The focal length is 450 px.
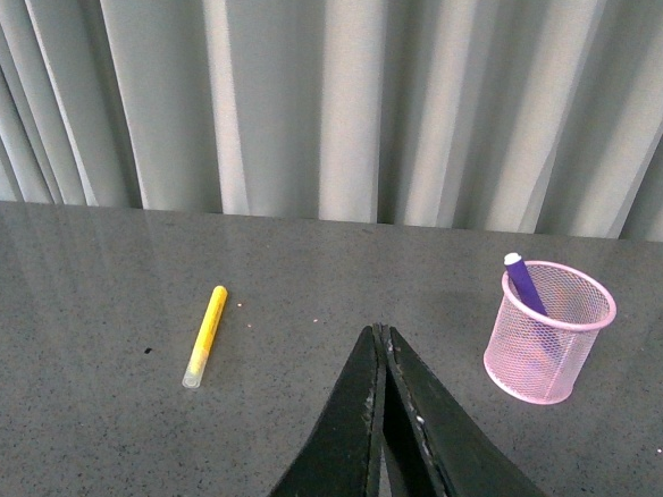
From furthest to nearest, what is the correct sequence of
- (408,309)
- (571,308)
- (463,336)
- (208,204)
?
(208,204), (408,309), (463,336), (571,308)

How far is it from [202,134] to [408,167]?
0.983 ft

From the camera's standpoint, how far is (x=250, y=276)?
0.55 meters

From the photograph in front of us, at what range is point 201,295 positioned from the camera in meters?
0.51

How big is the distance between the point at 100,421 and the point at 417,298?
1.104 feet

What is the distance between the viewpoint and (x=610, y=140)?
60.1cm

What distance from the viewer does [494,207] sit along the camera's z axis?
2.202ft

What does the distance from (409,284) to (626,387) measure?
238mm

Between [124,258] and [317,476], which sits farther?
[124,258]

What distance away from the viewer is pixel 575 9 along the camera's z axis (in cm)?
50.0

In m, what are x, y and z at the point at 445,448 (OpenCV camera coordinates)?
(0.016, 0.028, 0.064)

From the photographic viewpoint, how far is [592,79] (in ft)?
1.90

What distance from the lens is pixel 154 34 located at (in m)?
0.55

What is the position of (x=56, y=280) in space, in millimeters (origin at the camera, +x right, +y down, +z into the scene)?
(-324, 38, 528)

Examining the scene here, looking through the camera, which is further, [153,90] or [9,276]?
[153,90]

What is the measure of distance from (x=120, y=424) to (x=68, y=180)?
0.44m

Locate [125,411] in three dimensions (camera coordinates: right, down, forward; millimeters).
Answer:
(-172, 136, 375)

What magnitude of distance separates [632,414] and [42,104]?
0.74m

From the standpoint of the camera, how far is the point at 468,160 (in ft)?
2.10

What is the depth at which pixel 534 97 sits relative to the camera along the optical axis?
568mm

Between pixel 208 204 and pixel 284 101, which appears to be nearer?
pixel 284 101

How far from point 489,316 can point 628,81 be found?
13.78 inches

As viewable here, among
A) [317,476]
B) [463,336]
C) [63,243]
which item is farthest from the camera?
[63,243]
